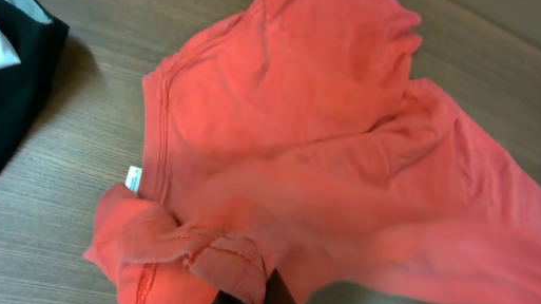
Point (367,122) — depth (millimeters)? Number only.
382
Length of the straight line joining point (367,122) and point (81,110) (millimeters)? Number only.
294
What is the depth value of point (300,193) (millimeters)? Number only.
341
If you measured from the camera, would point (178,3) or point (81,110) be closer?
point (81,110)
